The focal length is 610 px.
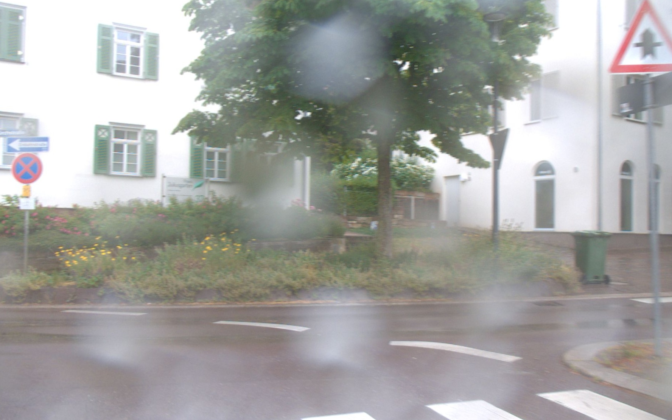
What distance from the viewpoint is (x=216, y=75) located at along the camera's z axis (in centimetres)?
1322

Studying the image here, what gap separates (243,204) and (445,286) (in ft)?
29.5

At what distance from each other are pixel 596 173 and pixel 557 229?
2.31 meters

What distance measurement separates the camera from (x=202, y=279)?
1141cm

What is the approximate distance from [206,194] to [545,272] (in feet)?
33.4

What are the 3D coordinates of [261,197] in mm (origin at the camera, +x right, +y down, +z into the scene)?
(-2338, -362, 19133)

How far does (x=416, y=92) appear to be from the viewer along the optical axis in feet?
41.0

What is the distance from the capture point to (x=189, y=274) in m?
11.3

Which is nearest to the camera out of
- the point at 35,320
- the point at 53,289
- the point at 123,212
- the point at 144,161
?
the point at 35,320

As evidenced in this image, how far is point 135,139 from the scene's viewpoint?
1766 centimetres

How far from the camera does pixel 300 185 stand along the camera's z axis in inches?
781

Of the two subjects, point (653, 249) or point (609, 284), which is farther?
point (653, 249)

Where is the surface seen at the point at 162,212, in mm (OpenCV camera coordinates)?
(-4413, 64, 15526)

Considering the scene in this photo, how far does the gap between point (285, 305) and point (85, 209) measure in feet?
22.4

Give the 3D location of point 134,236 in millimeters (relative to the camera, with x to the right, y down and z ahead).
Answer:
(-4886, 611, 14829)

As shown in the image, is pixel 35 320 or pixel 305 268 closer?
pixel 35 320

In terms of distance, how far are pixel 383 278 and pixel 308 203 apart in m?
8.84

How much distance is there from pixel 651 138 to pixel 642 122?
764 millimetres

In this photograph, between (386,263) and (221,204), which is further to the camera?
(221,204)

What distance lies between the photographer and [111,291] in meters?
11.0

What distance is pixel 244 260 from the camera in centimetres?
1208

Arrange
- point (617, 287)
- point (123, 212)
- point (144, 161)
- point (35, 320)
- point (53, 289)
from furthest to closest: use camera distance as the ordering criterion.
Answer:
1. point (144, 161)
2. point (123, 212)
3. point (617, 287)
4. point (53, 289)
5. point (35, 320)

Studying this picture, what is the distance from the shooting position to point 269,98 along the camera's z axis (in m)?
12.6
